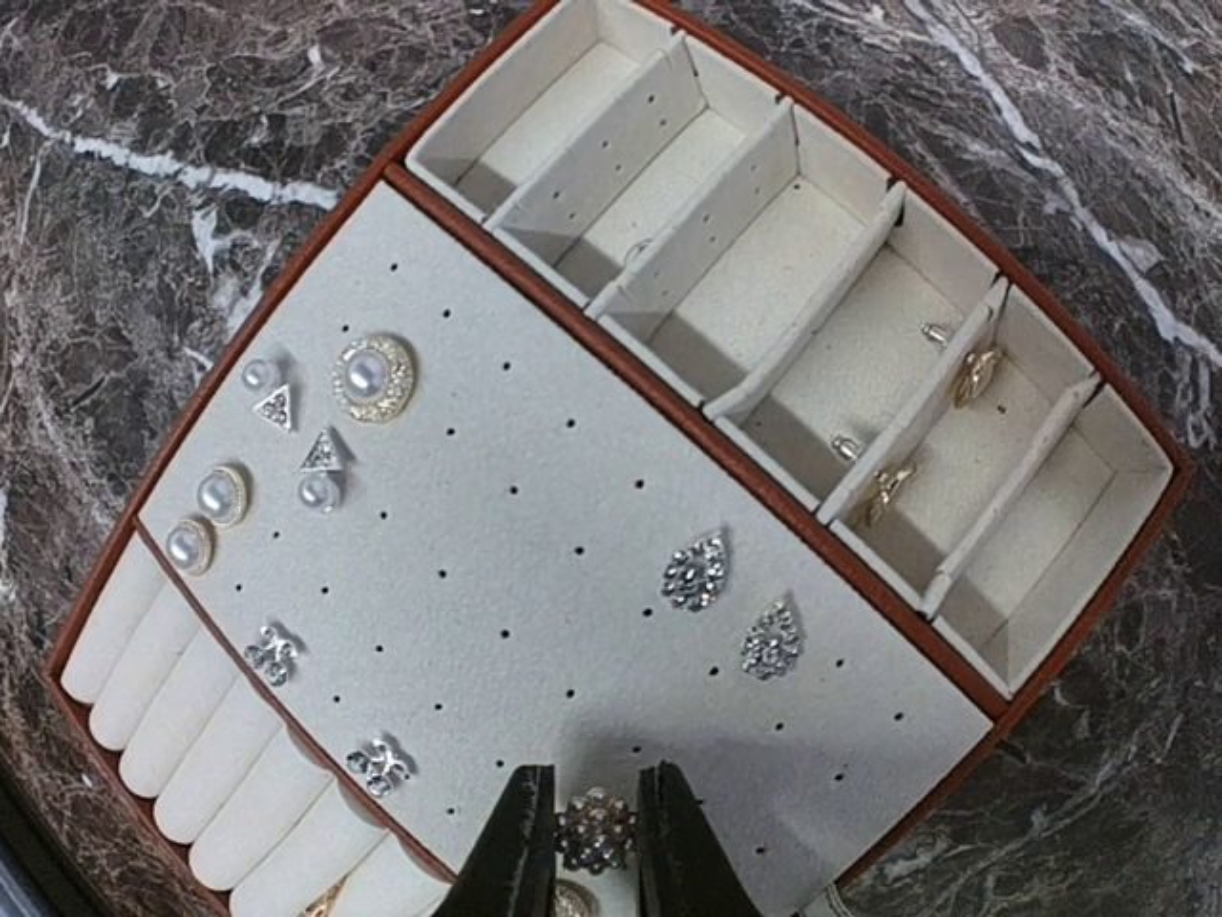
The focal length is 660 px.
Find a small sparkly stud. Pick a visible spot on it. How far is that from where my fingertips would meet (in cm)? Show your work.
Where the fingertips would meet: pixel (595, 792), depth ≈ 9.4 cm
Small sparkly stud: pixel (694, 581), depth ≈ 9.8 cm
Forward = object depth - fingertip depth = 9.8 - 9.4 = 0.4 cm
Right of the fingertips ≈ 1.5 cm
Down from the fingertips ≈ -3.3 cm
Total distance = √(forward² + right² + down²) = √(0.4² + 1.5² + (-3.3)²) = 3.6 cm
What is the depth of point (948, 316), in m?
0.112
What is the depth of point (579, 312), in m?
0.105
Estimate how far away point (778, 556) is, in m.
0.098
